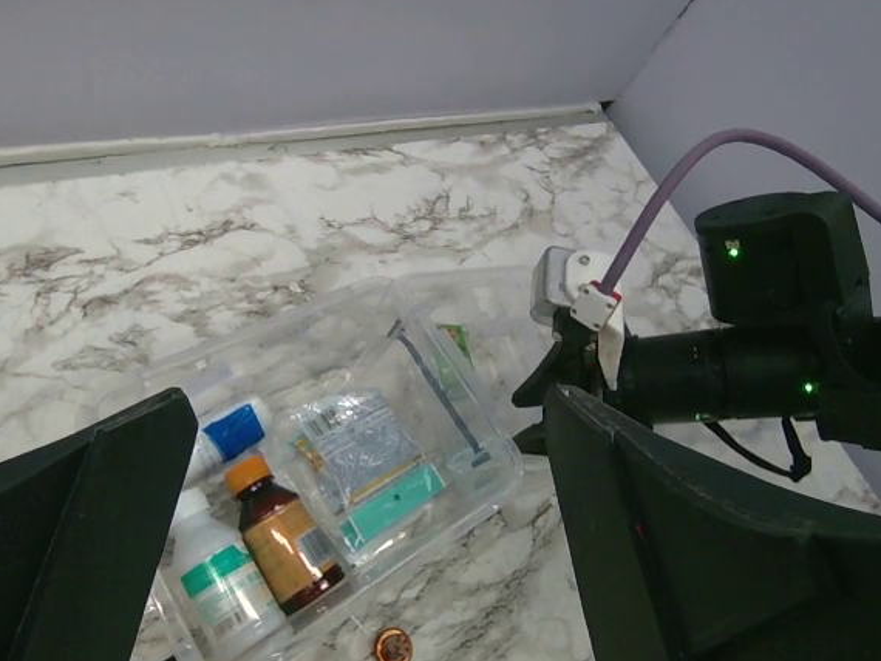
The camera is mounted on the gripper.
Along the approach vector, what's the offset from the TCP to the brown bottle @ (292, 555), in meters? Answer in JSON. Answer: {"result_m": 0.049}
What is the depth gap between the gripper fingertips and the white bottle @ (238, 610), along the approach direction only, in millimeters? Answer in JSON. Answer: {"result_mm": 15}
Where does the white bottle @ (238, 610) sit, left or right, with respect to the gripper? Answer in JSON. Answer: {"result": "left"}
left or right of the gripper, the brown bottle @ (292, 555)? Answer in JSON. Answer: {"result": "left"}
